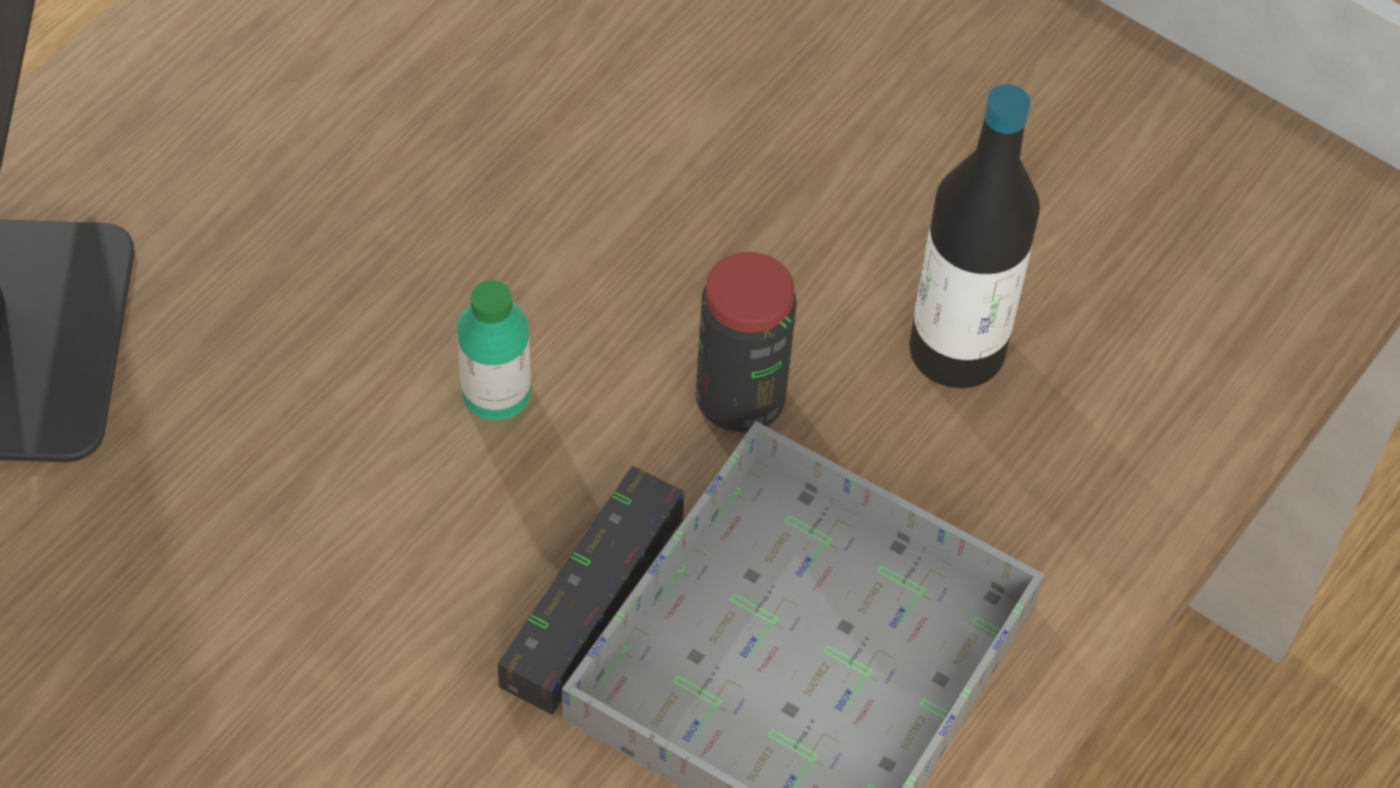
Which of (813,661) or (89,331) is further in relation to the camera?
(89,331)

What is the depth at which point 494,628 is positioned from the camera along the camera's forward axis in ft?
6.238

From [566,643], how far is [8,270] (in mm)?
558

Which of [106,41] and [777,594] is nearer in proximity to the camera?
[777,594]

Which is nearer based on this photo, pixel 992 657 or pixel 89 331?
pixel 992 657

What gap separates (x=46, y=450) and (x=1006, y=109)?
2.479ft

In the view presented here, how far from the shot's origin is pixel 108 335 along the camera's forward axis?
6.621 ft

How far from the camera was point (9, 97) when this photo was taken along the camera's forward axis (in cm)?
198.1

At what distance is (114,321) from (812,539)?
1.857 ft

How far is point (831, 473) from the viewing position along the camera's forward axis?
1935 millimetres

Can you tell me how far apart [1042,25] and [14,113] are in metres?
0.864

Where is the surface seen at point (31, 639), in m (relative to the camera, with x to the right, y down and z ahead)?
(-0.480, 0.176, 1.883)

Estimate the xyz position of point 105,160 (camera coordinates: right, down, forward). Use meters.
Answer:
(-0.482, -0.189, 2.124)

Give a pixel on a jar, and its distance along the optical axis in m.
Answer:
(745, 341), 1.893 m

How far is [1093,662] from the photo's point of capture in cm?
190.4

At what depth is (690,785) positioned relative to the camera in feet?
5.988

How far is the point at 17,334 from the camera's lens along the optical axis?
201.6cm

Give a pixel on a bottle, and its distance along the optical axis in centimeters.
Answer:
(977, 252), 188.5 centimeters

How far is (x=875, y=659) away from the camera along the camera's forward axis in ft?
6.218
